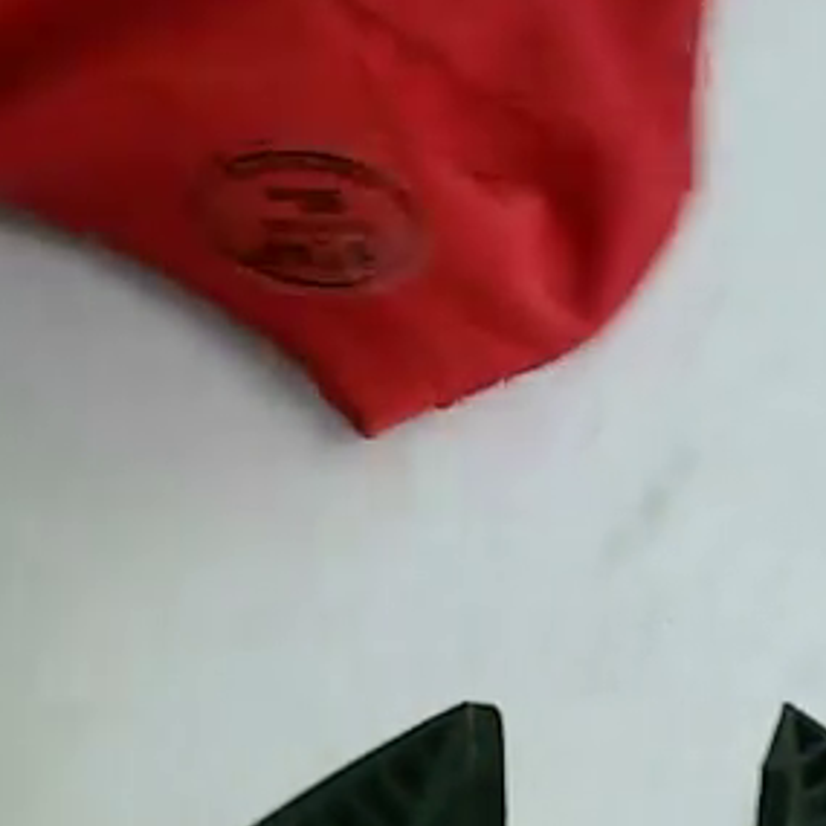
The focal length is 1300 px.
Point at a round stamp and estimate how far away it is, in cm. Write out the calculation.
Location: (297, 210)
Opposite edges: (201, 221), (424, 221)
Size in the image = 424 - 201 = 223 px
Actual size ~ 3.5 cm
Distance = focal length * actual size / size in the image = 1300 * 3.5 / 223 = 20.4 cm
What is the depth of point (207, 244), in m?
0.207
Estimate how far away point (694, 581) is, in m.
0.228
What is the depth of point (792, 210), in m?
0.242
